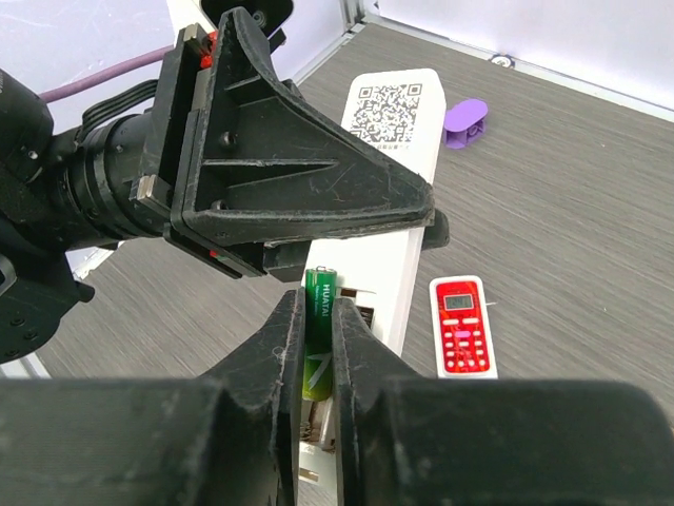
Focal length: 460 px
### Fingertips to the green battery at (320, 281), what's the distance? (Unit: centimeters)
About 1.2 cm

